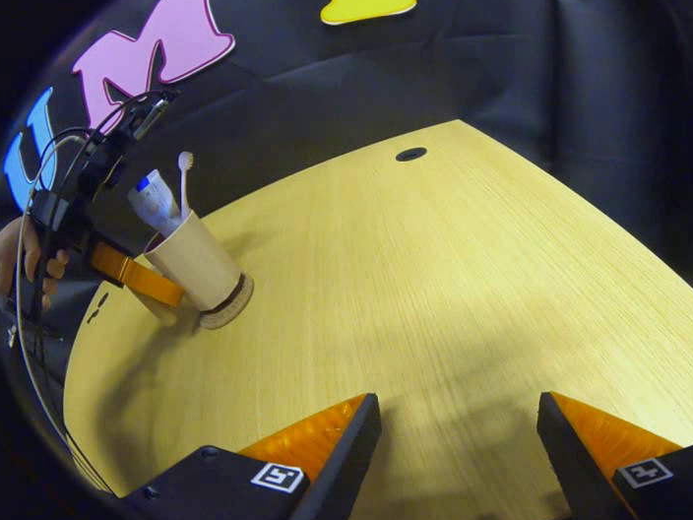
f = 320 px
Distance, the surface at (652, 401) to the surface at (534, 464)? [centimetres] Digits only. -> 8.8
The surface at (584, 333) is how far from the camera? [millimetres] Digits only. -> 165
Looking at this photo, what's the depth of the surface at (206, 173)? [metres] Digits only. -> 0.616
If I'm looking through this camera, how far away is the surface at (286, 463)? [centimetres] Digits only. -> 9.0
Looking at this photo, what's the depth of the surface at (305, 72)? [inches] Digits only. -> 19.2
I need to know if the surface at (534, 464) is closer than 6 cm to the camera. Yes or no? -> No
